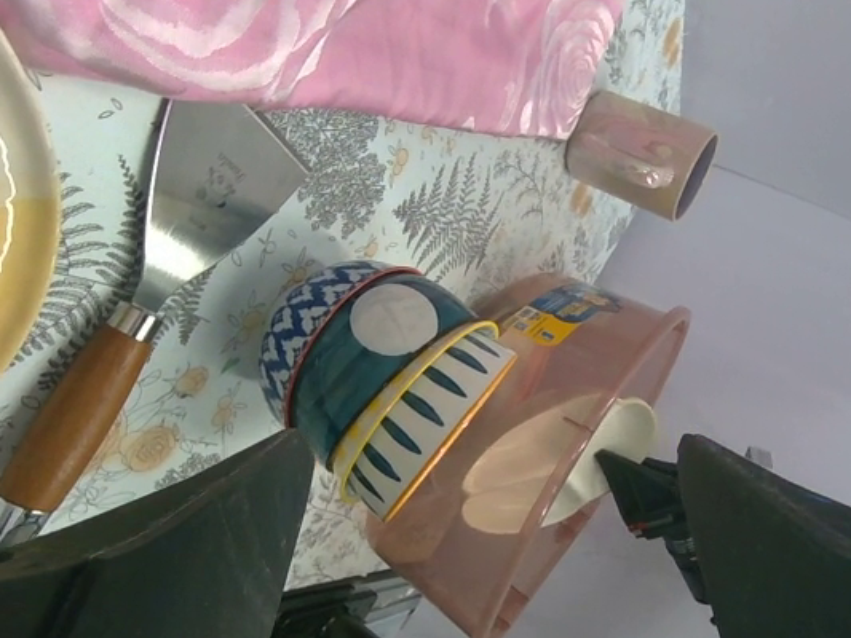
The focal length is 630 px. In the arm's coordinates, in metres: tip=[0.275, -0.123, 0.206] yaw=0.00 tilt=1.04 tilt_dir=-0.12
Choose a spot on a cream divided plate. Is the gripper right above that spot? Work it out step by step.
Cream divided plate: pixel (29, 193)
Spot straight below the gripper: (38, 196)
Error right in the image: about -0.001 m
Error up in the image: about 0.000 m
Image right, in the arm's axes = (cos(yaw), sin(yaw)) = (cos(0.00), sin(0.00)) = (1.000, 0.000)
Image up, in the arm's axes = (-sin(yaw), cos(yaw)) = (0.000, 1.000)
Move = error right * image right + error up * image up = -0.001 * (1.000, 0.000) + 0.000 * (0.000, 1.000) = (-0.001, 0.000) m
Target = tip + move = (0.275, -0.123) + (-0.001, 0.000) = (0.274, -0.123) m
Length of the move = sqrt((-0.001)^2 + 0.000^2) = 0.001 m
Lined up (within 0.02 m)? 0.001 < 0.02, so yes
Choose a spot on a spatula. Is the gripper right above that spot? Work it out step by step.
Spatula: pixel (225, 171)
Spot straight below the gripper: (38, 196)
Error right in the image: about 0.069 m
Error up in the image: about -0.042 m (as if seen from straight overhead; perspective puts the point's pixel above the landing spot)
Image right, in the arm's axes = (cos(yaw), sin(yaw)) = (cos(0.00), sin(0.00)) = (1.000, 0.000)
Image up, in the arm's axes = (-sin(yaw), cos(yaw)) = (0.000, 1.000)
Move = error right * image right + error up * image up = 0.069 * (1.000, 0.000) + (-0.042) * (0.000, 1.000) = (0.069, -0.042) m
Target = tip + move = (0.275, -0.123) + (0.069, -0.042) = (0.344, -0.165) m
Length of the move = sqrt(0.069^2 + (-0.042)^2) = 0.081 m
Lined up (within 0.02 m)? 0.081 >= 0.02, so no
